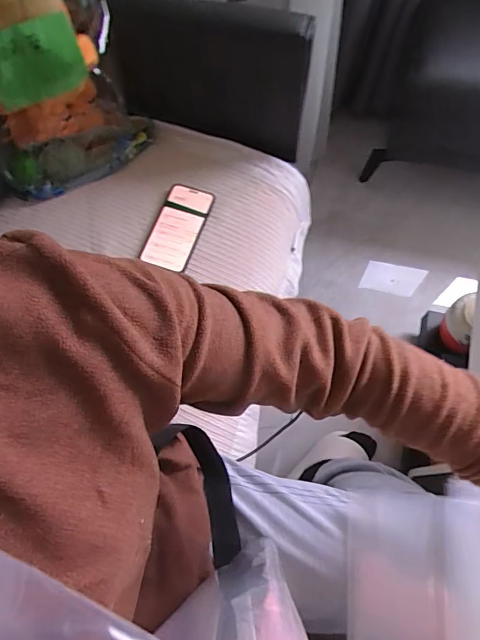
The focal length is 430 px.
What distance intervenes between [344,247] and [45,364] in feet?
3.446

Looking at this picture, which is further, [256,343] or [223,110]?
[223,110]

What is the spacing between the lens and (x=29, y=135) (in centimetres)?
75.6

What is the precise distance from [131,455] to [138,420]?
2.4 cm

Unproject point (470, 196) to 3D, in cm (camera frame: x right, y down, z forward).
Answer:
(59.0, -31.5, 109.6)

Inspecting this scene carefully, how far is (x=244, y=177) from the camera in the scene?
2.566 feet

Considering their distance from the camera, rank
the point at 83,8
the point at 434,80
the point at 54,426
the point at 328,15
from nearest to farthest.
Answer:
the point at 54,426 < the point at 83,8 < the point at 328,15 < the point at 434,80

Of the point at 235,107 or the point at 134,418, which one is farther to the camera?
the point at 235,107

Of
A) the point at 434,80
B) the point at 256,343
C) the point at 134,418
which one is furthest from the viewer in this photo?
the point at 434,80

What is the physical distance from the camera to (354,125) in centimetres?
135.2

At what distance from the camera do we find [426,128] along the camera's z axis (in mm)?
1258

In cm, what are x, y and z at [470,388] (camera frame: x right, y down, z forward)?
(17.8, 5.2, 33.1)

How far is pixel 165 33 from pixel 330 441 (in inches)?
33.73

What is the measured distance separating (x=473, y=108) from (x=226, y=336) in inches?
47.36

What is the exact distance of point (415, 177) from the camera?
1.139m

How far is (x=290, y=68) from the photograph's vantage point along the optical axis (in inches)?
28.22

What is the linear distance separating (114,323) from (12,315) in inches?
1.92

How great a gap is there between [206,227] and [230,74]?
308mm

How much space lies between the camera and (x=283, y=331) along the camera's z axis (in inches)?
12.18

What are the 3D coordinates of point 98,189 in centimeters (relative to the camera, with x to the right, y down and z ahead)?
(-27.2, -25.1, 82.3)

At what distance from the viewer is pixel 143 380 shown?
0.827 ft

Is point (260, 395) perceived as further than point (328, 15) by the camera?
No

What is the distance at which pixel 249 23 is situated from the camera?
65.0cm
